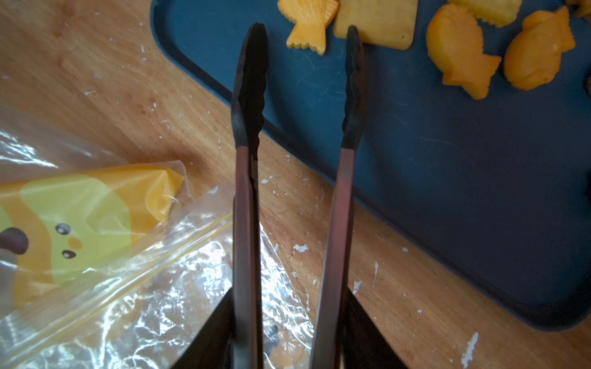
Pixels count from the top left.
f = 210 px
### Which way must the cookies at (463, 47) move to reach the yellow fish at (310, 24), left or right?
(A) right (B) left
B

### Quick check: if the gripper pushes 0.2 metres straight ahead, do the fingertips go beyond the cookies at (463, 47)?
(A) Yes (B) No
A

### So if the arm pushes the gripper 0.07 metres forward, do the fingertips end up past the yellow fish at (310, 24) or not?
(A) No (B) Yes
A

